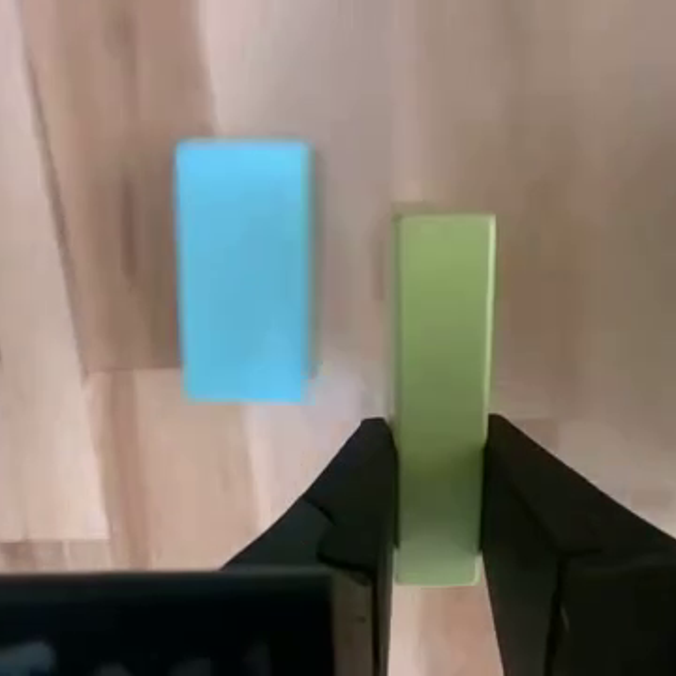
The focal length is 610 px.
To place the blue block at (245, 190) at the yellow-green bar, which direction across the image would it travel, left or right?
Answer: right
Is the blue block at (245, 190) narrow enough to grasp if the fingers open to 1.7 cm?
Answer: no
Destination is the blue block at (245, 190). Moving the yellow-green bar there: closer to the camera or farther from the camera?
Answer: farther
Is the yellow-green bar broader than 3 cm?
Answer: no
